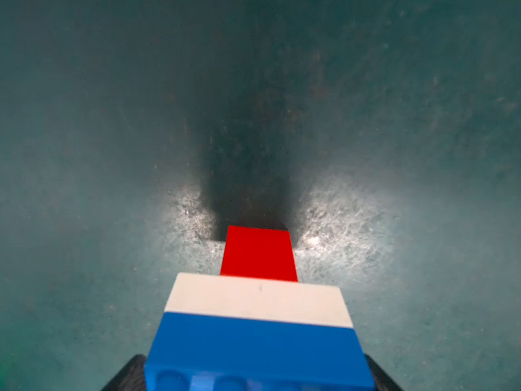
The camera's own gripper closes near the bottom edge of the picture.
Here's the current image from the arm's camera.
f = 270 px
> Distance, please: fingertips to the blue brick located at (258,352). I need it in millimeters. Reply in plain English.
The separation between the fingertips and the blue brick located at (258,352) measures 26 mm.
